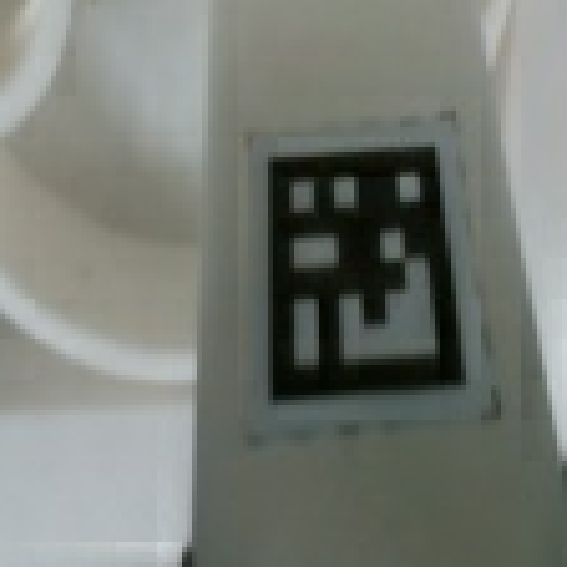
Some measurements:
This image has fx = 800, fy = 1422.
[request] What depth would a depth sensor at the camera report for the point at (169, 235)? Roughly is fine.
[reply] 0.15 meters
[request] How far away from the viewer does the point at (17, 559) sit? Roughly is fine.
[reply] 0.14 meters
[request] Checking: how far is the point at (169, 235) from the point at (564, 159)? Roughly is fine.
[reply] 0.07 meters
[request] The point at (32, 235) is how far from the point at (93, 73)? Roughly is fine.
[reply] 0.02 meters
